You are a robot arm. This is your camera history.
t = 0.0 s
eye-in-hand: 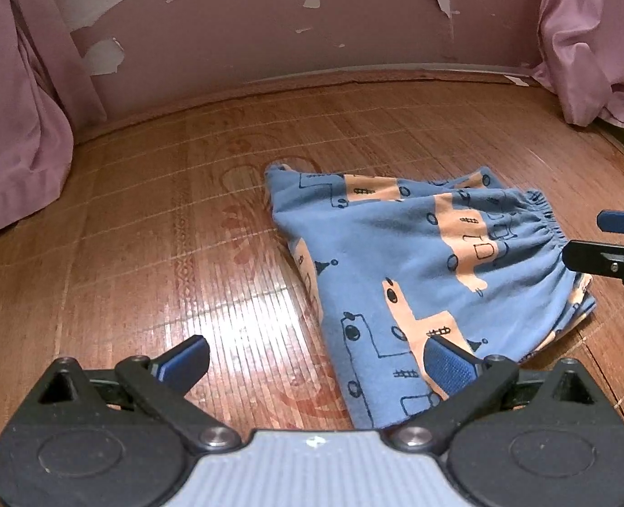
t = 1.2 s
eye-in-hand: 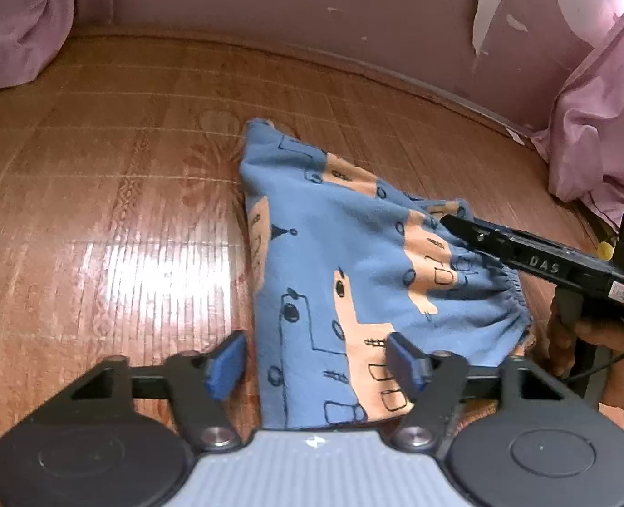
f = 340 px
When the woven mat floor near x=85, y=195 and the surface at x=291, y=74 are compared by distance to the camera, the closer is the woven mat floor near x=85, y=195.
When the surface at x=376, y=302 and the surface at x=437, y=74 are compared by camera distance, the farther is the surface at x=437, y=74.
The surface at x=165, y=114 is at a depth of 26.1 cm.
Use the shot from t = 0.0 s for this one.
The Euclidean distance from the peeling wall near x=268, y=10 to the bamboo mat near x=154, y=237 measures 42.0 cm.
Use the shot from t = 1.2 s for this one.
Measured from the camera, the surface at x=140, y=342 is 15.0 cm away.
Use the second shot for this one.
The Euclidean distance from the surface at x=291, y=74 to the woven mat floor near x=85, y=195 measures 30.5 cm.
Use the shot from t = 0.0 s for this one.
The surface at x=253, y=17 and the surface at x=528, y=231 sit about 49.7 cm from each other.
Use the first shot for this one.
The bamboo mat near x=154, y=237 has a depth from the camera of 26.6 cm.
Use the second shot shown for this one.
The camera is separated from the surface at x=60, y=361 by 12.5 cm.
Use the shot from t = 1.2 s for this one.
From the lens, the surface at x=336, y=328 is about 15.1 cm away.
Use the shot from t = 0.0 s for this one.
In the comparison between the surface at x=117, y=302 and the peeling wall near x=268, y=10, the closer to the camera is the surface at x=117, y=302.
